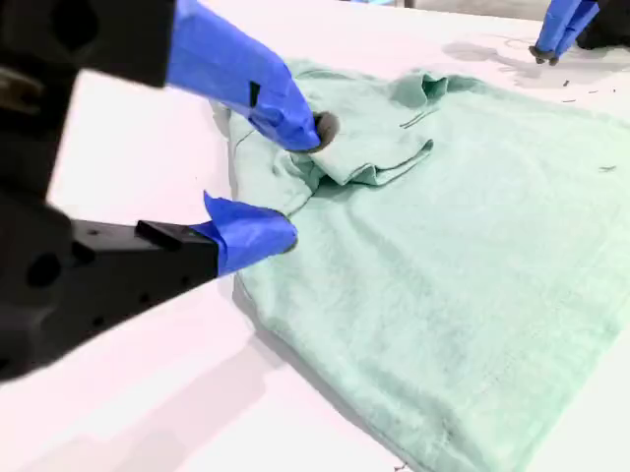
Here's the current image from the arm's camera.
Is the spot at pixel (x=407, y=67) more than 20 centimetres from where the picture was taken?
Yes
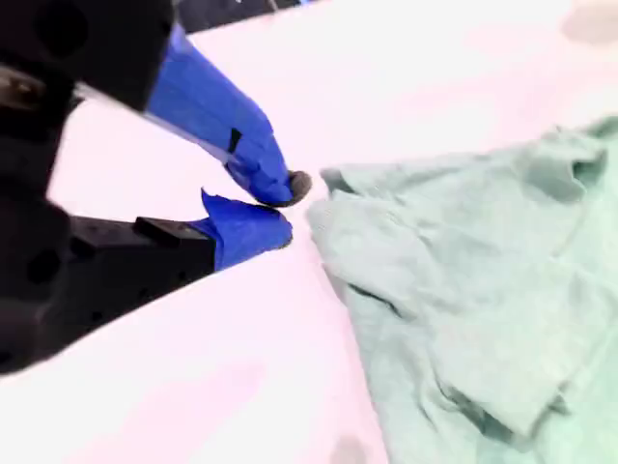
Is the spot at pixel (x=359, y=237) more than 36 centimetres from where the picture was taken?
No
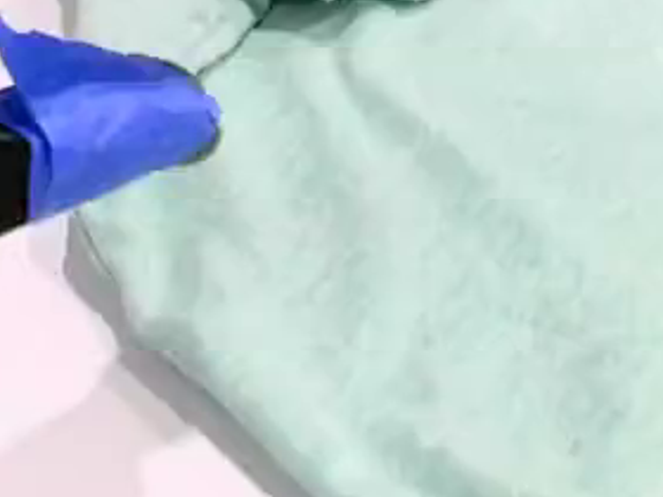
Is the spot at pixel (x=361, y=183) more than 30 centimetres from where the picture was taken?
No
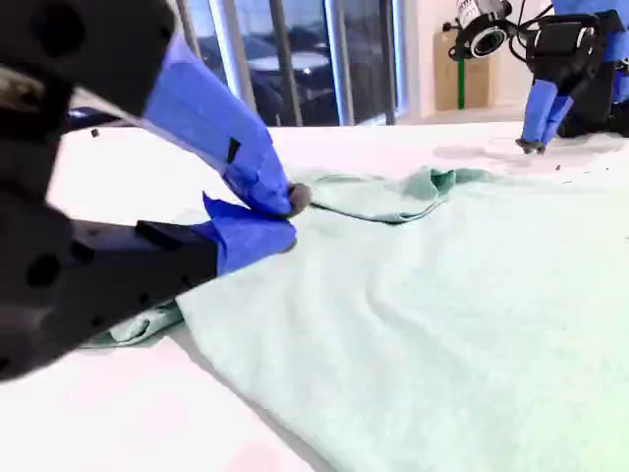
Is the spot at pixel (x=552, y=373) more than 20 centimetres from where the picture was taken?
No
